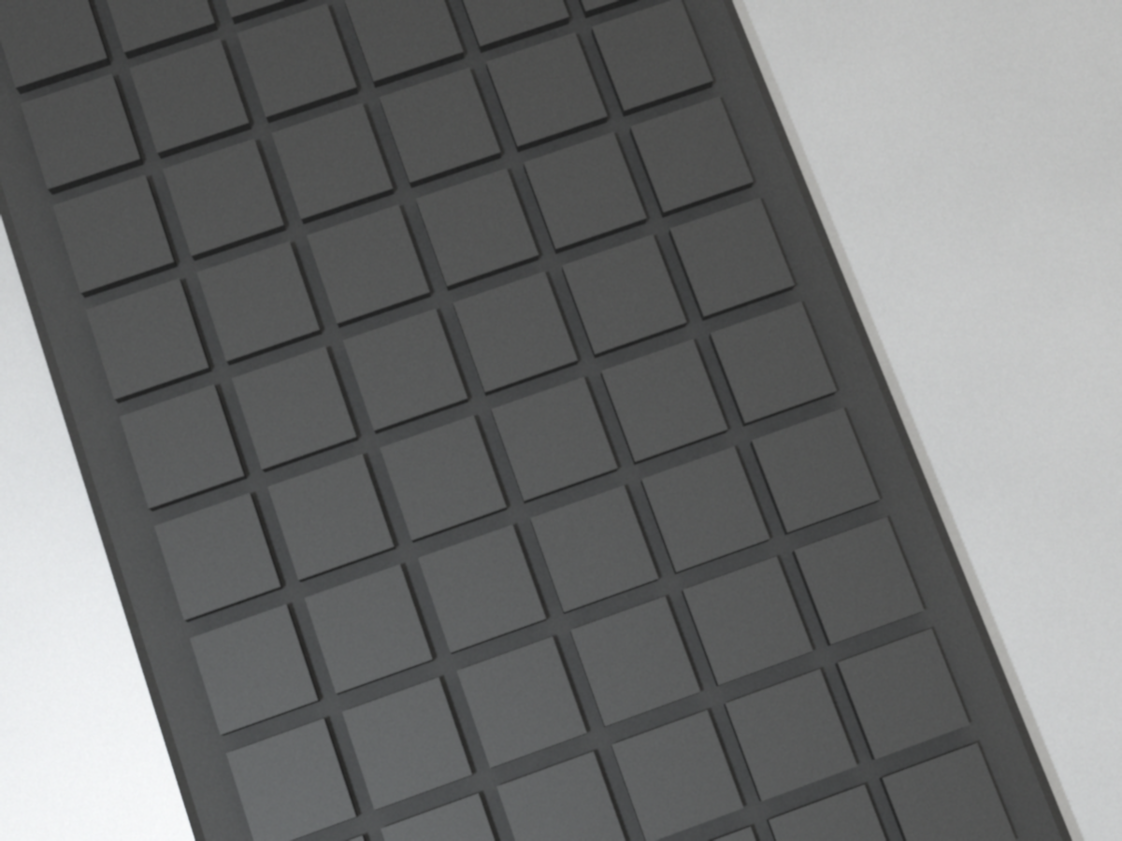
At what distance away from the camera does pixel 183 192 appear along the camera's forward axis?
0.308 meters

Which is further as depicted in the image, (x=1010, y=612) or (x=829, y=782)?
(x=1010, y=612)

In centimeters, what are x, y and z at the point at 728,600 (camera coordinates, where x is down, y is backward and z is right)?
(2.9, -29.4, 2.7)

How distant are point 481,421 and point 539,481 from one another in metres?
0.014

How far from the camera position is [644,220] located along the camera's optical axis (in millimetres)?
309

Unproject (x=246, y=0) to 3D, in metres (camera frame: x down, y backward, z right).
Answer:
(-0.071, -0.315, -0.053)

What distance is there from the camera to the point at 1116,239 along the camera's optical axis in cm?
32.6

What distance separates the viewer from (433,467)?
298mm

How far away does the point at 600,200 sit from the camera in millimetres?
308

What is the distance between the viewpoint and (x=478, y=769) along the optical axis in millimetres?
292

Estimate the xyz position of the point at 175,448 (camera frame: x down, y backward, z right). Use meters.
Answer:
(0.004, -0.299, -0.062)

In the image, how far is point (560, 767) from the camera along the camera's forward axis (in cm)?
28.9

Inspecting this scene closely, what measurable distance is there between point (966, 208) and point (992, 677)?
85mm

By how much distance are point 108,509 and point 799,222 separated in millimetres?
123

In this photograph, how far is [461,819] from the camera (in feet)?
0.942

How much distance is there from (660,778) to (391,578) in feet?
0.173

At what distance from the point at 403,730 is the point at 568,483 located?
0.047 m

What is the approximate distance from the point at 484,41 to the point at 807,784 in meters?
0.134

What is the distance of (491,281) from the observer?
0.308m
